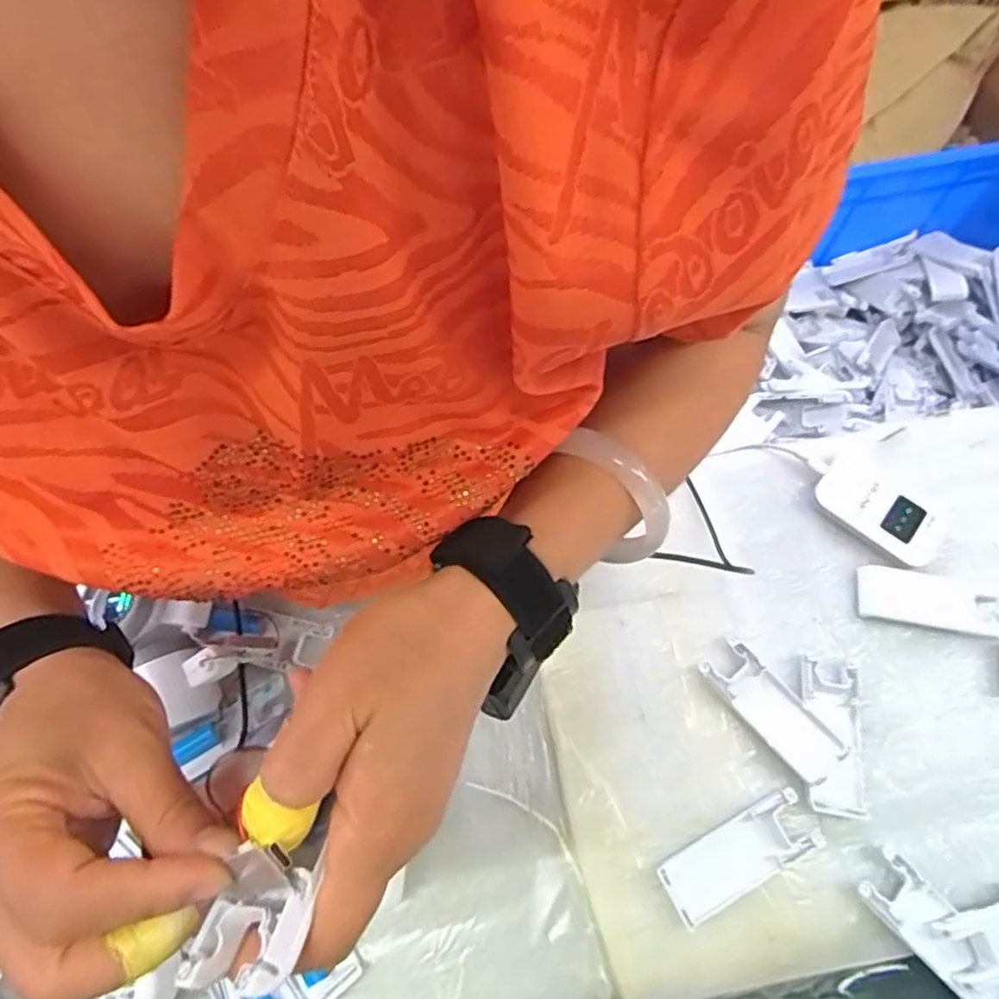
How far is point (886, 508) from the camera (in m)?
0.526
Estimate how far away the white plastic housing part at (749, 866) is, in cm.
43.6
